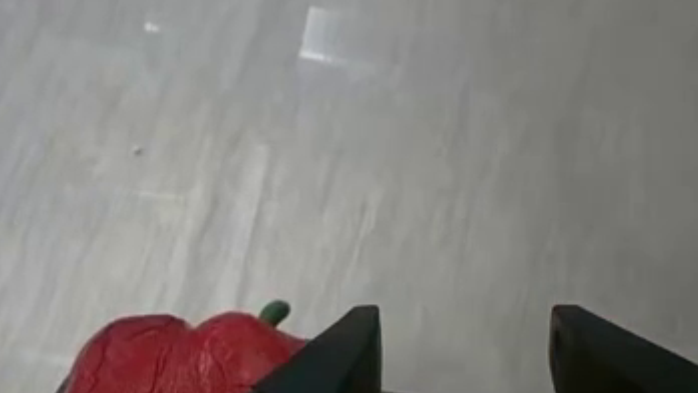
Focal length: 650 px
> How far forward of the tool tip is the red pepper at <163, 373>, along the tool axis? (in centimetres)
2.8 centimetres
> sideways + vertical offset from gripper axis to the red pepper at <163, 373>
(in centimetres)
left 6.4 centimetres and down 2.3 centimetres
